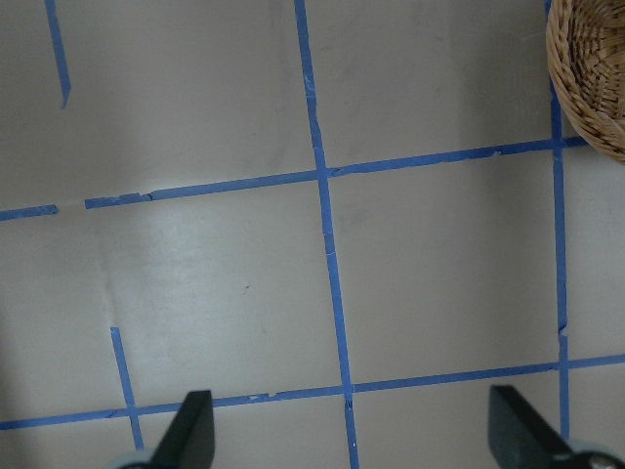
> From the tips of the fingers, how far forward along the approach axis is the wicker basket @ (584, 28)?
290 mm
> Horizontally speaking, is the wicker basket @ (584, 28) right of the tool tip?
Yes
